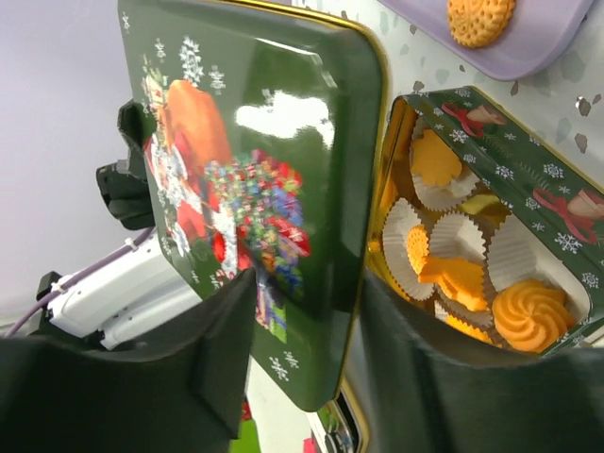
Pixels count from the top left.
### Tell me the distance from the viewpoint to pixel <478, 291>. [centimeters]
24.6 centimeters

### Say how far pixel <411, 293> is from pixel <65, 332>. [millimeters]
392 millimeters

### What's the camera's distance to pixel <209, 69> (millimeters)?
131 millimeters

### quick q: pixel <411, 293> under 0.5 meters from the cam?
Yes

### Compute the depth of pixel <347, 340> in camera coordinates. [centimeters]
14.7 centimeters

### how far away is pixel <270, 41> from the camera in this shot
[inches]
4.0 inches

